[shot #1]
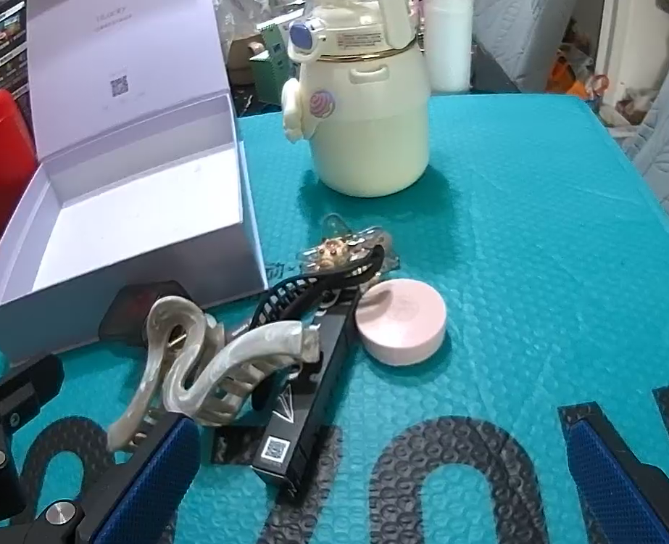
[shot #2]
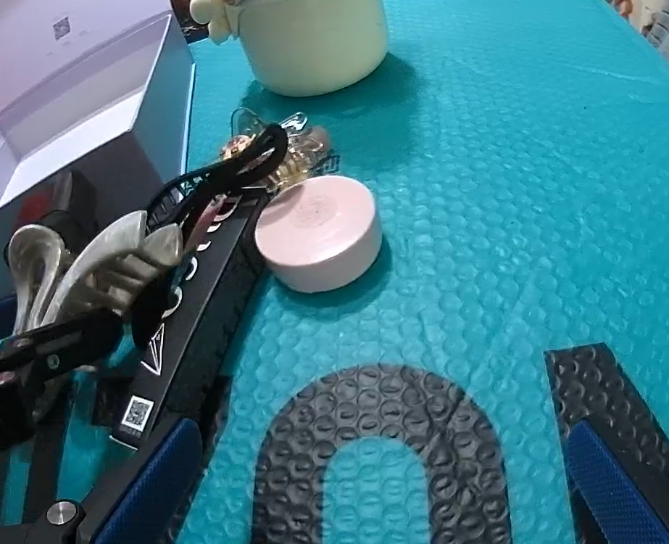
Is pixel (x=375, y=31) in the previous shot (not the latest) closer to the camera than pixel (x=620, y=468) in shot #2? no
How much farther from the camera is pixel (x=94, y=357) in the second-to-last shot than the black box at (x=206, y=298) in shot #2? 4.5 inches
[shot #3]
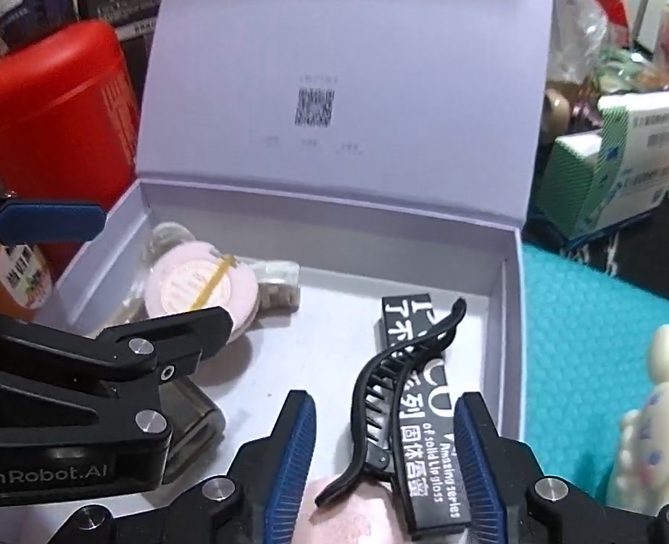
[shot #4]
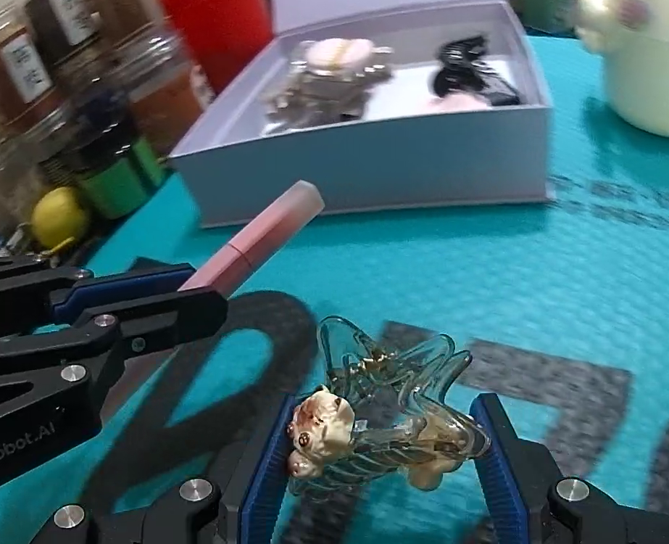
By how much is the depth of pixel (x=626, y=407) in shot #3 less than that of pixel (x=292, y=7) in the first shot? 14.1 inches
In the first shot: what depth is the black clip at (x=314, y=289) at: around 9.6 inches
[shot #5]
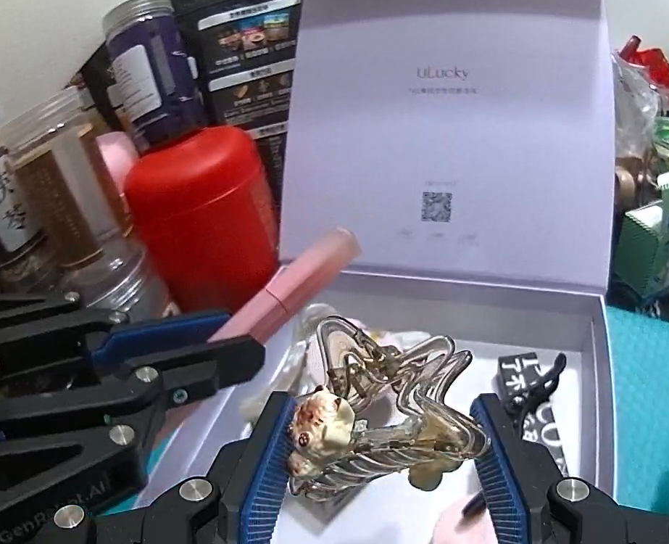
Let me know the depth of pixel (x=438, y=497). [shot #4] around 5.4 inches
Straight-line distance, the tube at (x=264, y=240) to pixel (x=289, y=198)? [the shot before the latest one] around 0.8 inches
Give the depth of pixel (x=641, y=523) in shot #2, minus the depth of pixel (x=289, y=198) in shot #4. -4.7 inches
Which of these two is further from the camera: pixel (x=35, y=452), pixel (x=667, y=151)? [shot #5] pixel (x=667, y=151)
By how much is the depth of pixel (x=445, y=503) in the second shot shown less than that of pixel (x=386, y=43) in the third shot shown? 3.1 inches
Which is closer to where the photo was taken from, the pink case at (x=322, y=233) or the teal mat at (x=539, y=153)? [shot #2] the pink case
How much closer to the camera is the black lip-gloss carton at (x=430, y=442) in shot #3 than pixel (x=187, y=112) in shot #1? 9.2 inches
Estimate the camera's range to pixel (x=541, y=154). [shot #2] around 7.6 inches
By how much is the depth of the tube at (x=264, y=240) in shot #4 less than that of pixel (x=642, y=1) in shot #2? 43.6 inches
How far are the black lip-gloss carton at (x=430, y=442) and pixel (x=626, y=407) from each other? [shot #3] around 4.6 inches
